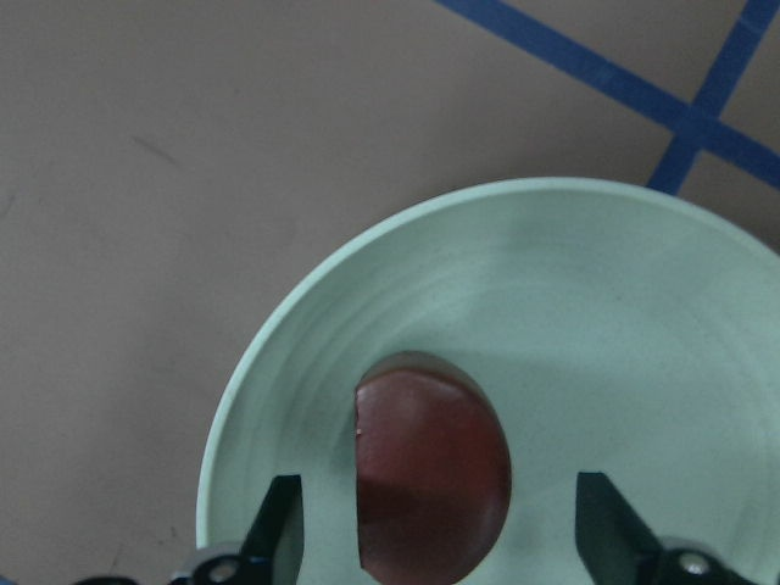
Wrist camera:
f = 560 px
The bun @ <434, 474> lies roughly 11 millimeters from the fingertips.
